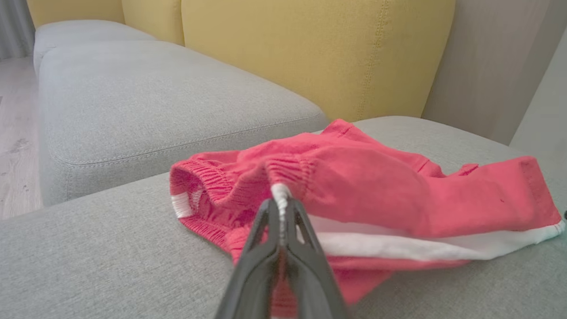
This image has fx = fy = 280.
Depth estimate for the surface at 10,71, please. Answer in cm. 205.7
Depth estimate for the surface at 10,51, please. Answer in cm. 244.9
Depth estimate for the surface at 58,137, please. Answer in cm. 44.5
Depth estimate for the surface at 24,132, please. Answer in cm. 117.6
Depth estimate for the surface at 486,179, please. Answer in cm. 24.4
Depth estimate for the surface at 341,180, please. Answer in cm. 14.5
